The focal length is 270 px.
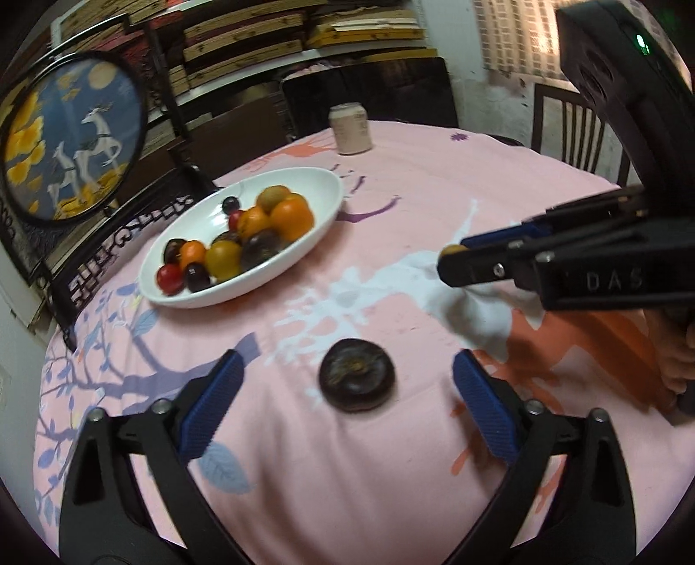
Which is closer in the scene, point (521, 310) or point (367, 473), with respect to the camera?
point (367, 473)

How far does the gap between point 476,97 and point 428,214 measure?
150.8 centimetres

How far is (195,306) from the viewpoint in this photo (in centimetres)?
19.0

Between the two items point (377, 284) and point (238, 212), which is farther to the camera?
point (238, 212)

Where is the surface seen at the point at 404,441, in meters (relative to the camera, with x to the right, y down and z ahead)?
(0.028, 0.083, 0.113)

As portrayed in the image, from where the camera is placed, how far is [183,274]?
20.6 centimetres

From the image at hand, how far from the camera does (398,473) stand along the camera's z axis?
3.96 inches

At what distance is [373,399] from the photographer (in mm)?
124

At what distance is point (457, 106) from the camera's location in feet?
4.274

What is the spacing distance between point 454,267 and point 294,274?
0.454ft

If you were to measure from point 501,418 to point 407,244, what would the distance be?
0.175 meters

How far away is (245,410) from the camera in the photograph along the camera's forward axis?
14.1cm

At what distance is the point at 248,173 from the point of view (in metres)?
0.500

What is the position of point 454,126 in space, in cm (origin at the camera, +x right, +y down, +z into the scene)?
(63.1, -87.8, 130.7)

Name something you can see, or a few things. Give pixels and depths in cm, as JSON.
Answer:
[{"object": "dark fruit", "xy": [357, 375], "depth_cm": 12.7}, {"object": "worktop", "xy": [435, 183], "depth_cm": 29.4}]

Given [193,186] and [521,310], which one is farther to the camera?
[193,186]

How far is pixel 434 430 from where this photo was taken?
0.371 ft

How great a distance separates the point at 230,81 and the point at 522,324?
1.262 metres
